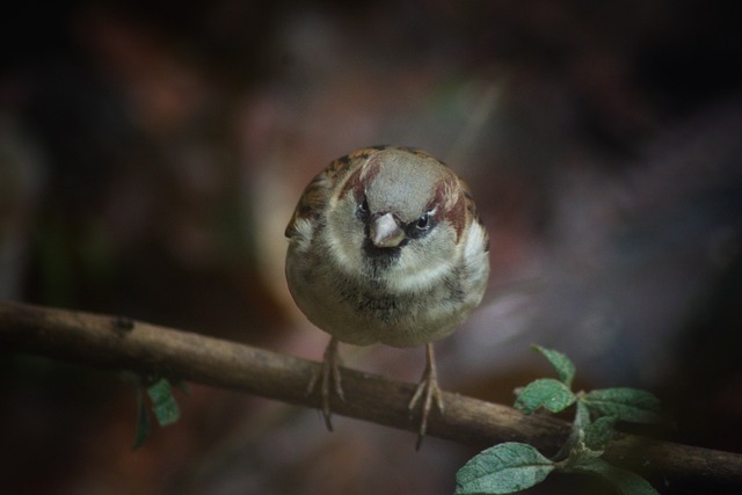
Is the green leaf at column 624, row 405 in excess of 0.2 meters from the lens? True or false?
true

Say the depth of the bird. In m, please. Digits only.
0.400

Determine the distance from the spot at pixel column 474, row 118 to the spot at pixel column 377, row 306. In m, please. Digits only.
0.161

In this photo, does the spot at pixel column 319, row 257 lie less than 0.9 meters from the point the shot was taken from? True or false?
true

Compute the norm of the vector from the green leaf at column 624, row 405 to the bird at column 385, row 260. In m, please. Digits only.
0.081

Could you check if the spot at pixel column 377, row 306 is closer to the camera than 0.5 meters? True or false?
true

